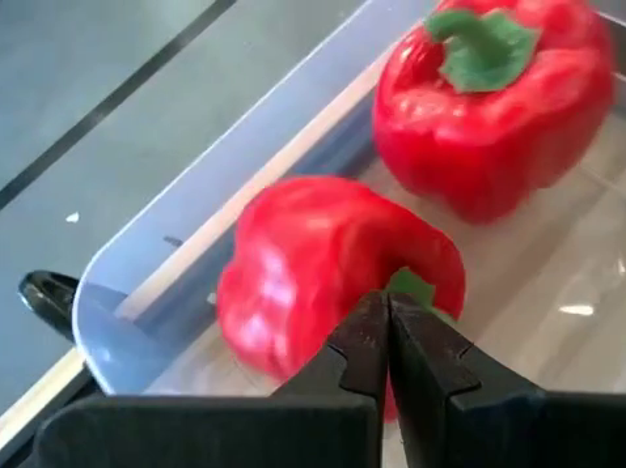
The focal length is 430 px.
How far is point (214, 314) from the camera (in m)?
0.201
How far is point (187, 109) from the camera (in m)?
1.408
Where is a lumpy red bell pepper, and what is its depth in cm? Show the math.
Position in the image: (495, 98)
Edge pixels: (375, 111), (607, 111)
Size in the image = 607 - 375 = 232 px
Real size ≈ 7.4 cm
Depth = focal length · real size / size in the image = 430 · 7.4 / 232 = 13.7 cm
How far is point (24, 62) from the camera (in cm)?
166.7
